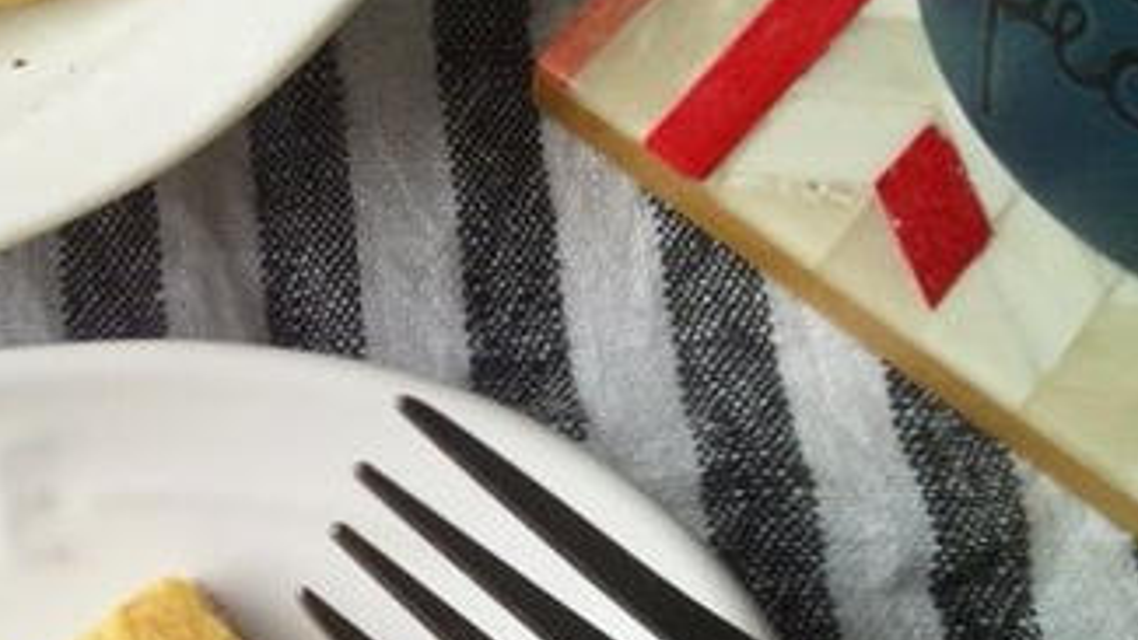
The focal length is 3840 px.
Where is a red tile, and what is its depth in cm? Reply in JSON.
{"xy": [933, 211], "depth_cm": 36.7}
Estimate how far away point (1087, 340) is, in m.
0.362
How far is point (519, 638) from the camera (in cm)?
35.7
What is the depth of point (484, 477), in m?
0.354
